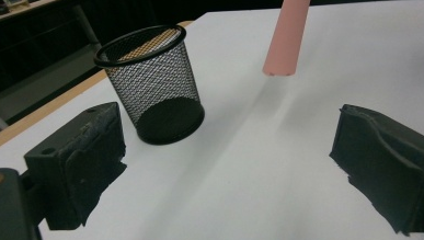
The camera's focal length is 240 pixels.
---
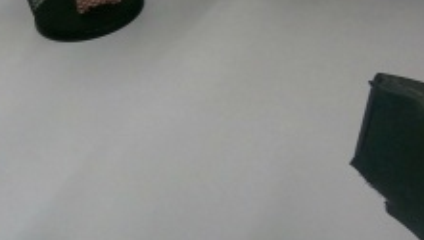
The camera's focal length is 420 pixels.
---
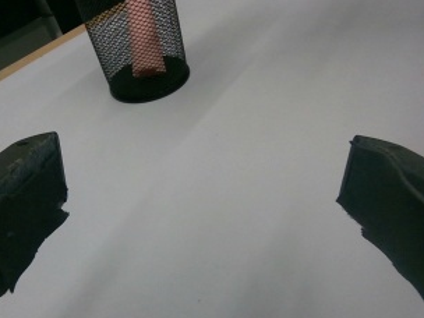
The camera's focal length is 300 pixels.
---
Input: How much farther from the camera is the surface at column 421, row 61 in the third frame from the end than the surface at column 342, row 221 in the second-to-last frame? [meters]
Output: 0.12 m
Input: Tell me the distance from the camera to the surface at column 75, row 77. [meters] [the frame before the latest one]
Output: 0.24 m
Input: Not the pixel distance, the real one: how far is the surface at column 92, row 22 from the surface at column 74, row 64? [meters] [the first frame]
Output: 0.34 m
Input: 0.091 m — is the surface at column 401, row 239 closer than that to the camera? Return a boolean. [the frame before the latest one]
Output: False
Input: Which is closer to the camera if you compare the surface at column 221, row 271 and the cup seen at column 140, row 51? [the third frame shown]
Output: The surface at column 221, row 271
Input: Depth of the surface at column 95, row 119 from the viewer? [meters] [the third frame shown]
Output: 0.27 m
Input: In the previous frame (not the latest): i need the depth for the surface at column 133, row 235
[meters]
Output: 0.16 m
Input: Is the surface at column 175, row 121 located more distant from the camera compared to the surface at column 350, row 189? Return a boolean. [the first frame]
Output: True
